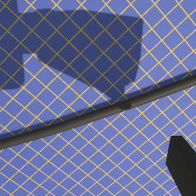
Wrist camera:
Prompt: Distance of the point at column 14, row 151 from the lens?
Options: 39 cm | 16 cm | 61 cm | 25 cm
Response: 16 cm

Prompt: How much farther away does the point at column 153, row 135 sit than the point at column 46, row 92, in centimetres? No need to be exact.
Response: 2 cm.

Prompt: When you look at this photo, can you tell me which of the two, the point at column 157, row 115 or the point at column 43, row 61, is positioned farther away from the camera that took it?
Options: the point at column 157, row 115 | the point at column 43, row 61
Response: the point at column 157, row 115

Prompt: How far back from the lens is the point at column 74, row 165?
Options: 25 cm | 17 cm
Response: 17 cm

